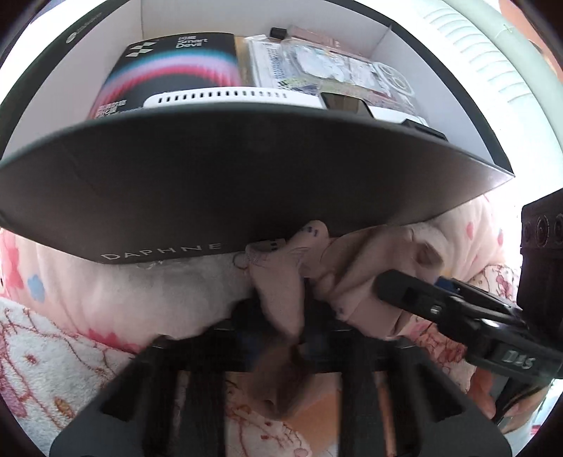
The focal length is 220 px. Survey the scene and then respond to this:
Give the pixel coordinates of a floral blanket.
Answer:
(46,352)

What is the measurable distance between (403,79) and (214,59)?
21.3 centimetres

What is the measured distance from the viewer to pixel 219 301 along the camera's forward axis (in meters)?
0.134

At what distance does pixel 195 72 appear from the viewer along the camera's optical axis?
0.130 metres

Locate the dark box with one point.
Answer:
(246, 183)

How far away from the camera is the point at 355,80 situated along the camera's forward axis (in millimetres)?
181

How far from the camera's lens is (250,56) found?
16.6 cm

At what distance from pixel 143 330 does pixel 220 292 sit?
0.203 ft

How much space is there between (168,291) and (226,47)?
225mm

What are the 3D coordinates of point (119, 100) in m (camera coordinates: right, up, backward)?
(-0.118, 0.096, -0.105)

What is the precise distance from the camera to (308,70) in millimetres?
166

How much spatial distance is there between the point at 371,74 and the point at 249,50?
14.3cm

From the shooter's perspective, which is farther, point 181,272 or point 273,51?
point 273,51

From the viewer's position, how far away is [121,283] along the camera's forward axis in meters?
0.116

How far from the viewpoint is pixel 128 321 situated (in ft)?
0.359

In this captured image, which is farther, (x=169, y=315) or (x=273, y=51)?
(x=273, y=51)

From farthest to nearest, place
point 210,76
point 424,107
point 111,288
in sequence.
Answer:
point 424,107 > point 210,76 > point 111,288

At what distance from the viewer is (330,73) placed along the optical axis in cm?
17.2

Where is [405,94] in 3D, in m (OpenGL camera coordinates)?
(0.150, 0.164, -0.190)
